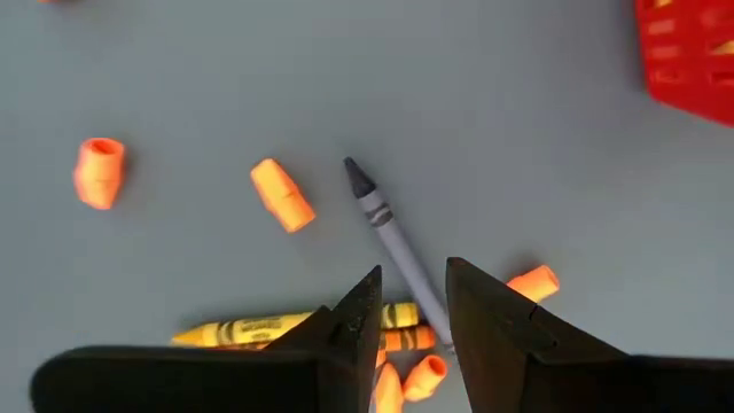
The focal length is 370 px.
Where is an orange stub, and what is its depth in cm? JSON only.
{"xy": [98, 172], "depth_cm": 11.7}
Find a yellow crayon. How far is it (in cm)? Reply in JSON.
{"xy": [250, 330], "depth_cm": 13.5}
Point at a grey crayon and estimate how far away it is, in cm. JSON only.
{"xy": [373, 204], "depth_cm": 12.9}
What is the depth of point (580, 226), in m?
0.14
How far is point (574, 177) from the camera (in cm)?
13.5
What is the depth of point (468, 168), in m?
0.13
